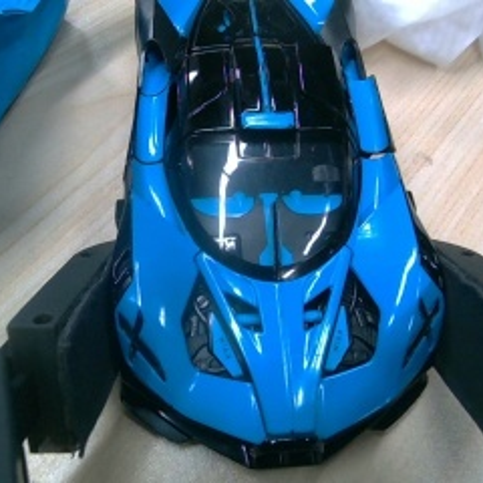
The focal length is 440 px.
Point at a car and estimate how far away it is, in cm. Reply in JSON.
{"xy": [278, 302], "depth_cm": 8.6}
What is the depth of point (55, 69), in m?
0.152
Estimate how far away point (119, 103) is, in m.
0.144
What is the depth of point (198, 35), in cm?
11.3
